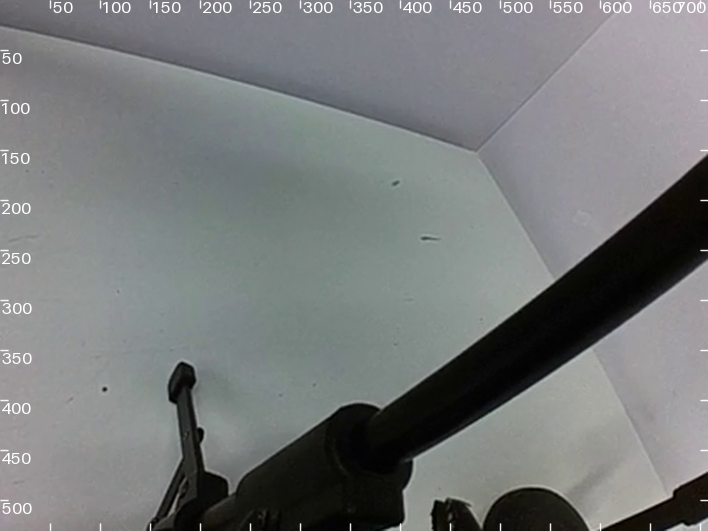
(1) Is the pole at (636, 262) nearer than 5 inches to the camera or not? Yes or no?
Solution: yes
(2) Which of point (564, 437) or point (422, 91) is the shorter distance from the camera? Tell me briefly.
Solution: Weighing point (564, 437) against point (422, 91) for camera distance, the nearer is point (564, 437).
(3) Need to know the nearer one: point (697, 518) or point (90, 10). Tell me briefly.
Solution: For point (697, 518) versus point (90, 10), closer to the camera is point (697, 518).
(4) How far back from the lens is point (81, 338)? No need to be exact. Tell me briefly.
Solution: Point (81, 338) appears at a camera distance of 10 inches.
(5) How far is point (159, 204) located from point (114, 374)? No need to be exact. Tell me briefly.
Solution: The straight-line distance between point (159, 204) and point (114, 374) is 5 inches.
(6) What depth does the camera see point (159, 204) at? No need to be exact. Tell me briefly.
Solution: Point (159, 204) is at a depth of 13 inches.
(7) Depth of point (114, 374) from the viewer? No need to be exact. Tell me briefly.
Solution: The distance between the lens and point (114, 374) is 10 inches.
